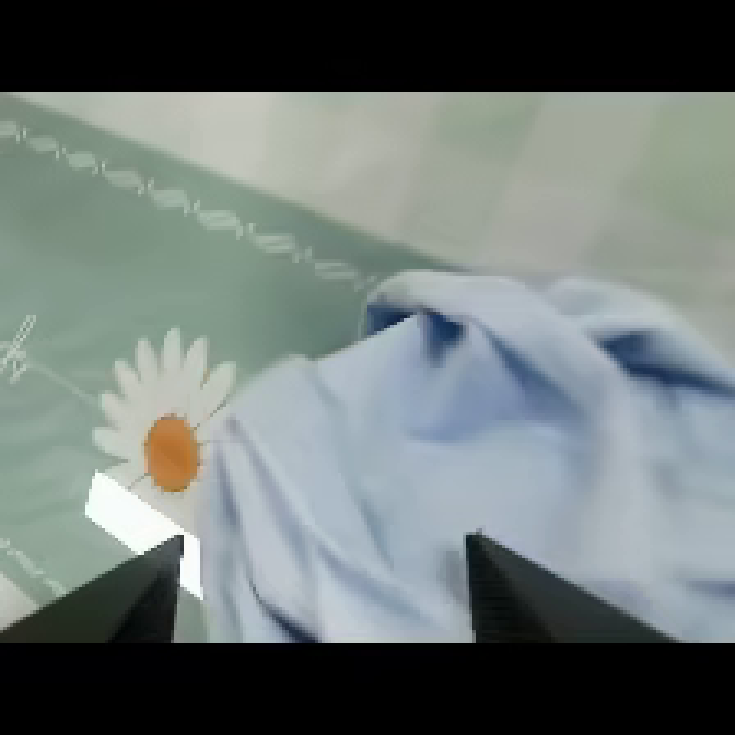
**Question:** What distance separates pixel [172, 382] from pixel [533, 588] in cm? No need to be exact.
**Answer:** About 28 cm apart.

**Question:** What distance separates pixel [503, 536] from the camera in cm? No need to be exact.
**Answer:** It's 30 cm away.

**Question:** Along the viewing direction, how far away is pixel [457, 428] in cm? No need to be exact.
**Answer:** Looks like 31 cm.

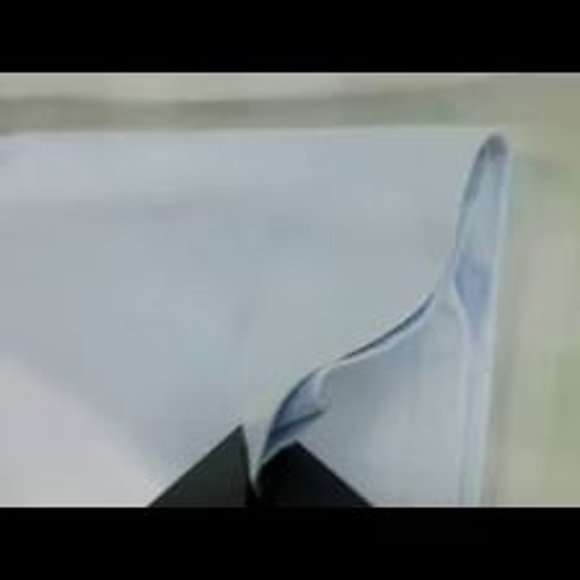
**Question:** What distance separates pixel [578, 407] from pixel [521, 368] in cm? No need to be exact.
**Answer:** About 2 cm apart.

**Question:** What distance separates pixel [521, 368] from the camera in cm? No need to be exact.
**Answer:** It's 22 cm away.

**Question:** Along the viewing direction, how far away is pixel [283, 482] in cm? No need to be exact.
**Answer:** Looks like 15 cm.

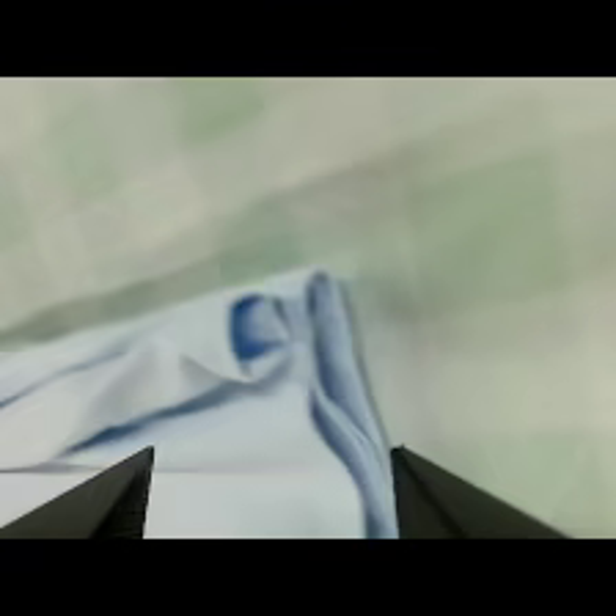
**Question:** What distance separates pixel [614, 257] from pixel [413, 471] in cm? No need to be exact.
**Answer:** About 8 cm apart.

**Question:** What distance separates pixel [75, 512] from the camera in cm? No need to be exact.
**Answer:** It's 14 cm away.

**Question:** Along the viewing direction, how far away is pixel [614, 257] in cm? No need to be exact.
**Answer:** Looks like 16 cm.

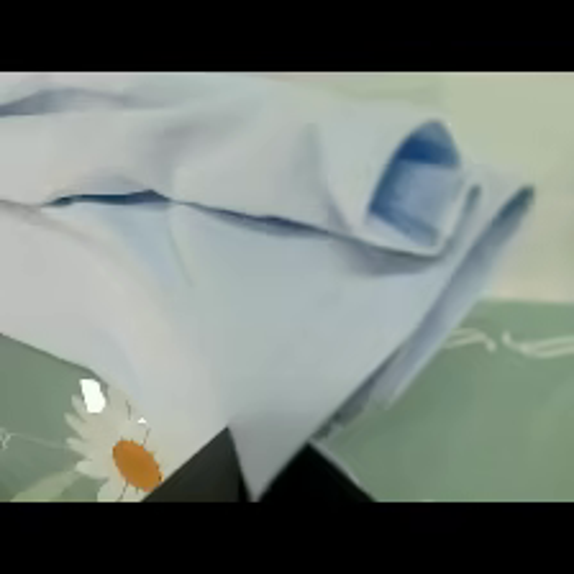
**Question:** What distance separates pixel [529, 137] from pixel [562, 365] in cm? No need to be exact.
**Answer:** About 8 cm apart.

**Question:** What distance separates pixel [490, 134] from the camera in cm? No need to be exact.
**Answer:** It's 21 cm away.

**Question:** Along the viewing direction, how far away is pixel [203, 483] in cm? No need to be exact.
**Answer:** Looks like 14 cm.

